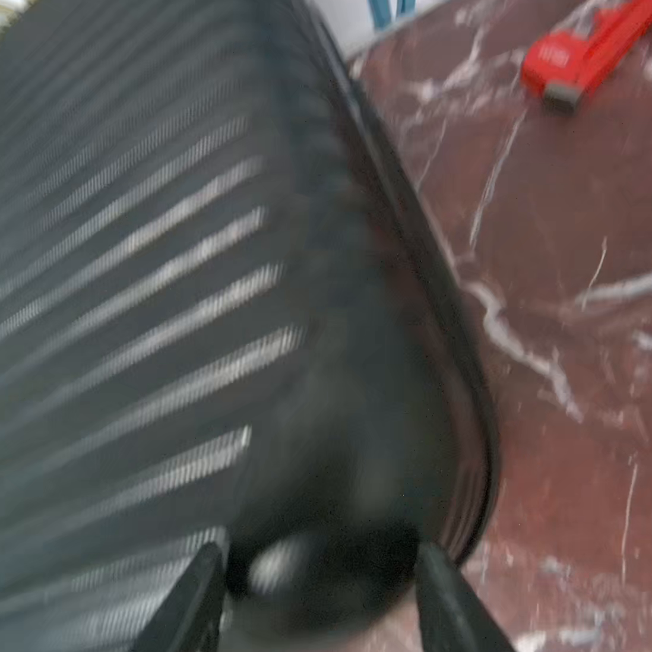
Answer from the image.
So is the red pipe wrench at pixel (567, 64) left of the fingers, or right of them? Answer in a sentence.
The red pipe wrench at pixel (567, 64) is positioned to the gripper's right.
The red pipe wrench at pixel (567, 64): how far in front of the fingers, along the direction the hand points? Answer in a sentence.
Measured along the approach axis, the fingertips are short of the red pipe wrench at pixel (567, 64) by 29.3 centimetres.
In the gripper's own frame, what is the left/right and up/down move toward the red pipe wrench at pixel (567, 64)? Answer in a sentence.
Aligning the claw with the red pipe wrench at pixel (567, 64) in the end effector's frame takes 18.5 centimetres to the right and 12.4 centimetres up.
